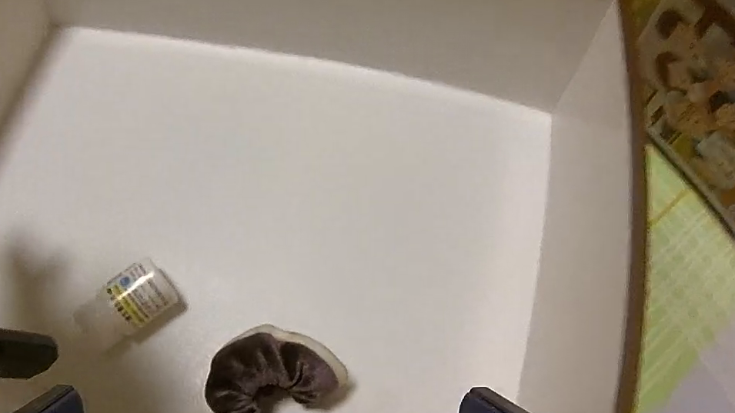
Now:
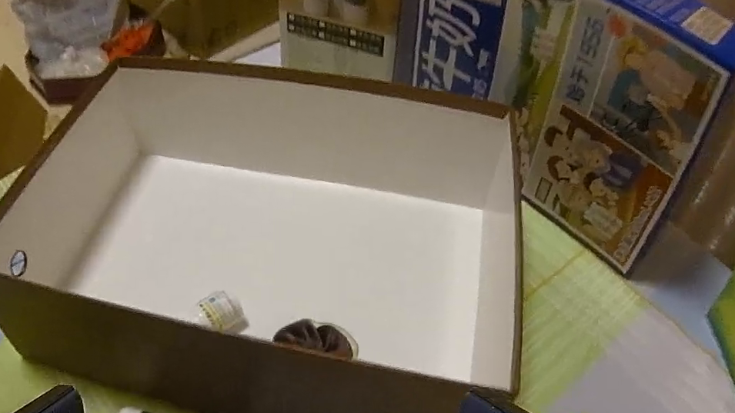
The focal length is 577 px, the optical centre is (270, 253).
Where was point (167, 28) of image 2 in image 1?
out of view
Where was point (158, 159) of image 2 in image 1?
[76, 33]
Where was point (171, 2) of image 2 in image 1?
out of view
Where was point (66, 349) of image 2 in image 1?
out of view
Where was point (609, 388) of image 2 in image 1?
out of view
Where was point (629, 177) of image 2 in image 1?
out of view
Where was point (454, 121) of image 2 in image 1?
out of view
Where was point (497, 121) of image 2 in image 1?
out of view
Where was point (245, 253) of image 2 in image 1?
[188, 181]
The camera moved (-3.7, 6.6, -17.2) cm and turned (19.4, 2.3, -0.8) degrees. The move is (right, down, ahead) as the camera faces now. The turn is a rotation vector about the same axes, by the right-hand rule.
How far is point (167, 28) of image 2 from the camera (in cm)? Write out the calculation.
Match in image 1: out of view, so can't triangulate
Depth by eye ~ 125.6 cm
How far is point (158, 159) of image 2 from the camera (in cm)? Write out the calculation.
Match in image 1: (76, 33)
Lens distortion: too large to triangulate
Depth by eye ~ 55.7 cm
